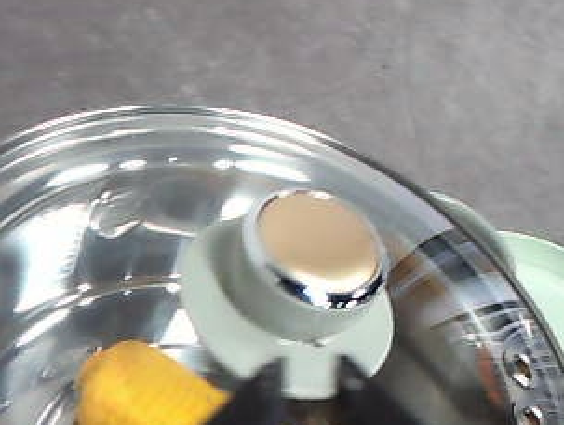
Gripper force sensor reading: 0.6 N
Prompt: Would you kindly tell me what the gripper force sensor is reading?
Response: 0.6 N

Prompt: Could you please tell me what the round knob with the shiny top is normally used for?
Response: Lifting the lid

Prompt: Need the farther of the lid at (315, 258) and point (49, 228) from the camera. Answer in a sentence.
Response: Point (49, 228) lies farther out.

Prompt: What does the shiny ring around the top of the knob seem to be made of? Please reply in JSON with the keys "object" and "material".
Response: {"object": "shiny ring", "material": "chrome-like metal"}

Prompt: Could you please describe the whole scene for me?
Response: A see-through lid with a pale green knob covers a shiny, silver-coloured pot on a grey surface. Something yellow that looks like corn is visible near the bottom of the view. Dark gripper tips reach in from the bottom edge, and part of a pale green object shows at the right.

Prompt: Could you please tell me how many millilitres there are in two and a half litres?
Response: There are 2,500 millilitres in two and a half litres.

